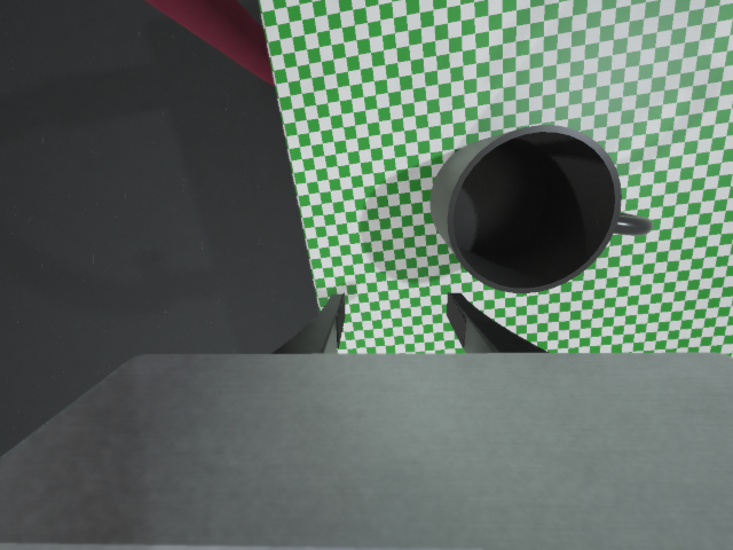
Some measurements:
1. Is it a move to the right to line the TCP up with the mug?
Yes.
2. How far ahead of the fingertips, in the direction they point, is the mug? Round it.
8 centimetres.
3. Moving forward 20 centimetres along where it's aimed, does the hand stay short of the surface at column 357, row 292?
No.
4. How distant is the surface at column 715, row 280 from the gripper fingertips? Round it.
26 centimetres.
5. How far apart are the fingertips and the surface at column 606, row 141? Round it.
19 centimetres.
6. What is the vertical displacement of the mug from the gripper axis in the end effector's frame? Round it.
4 centimetres up.
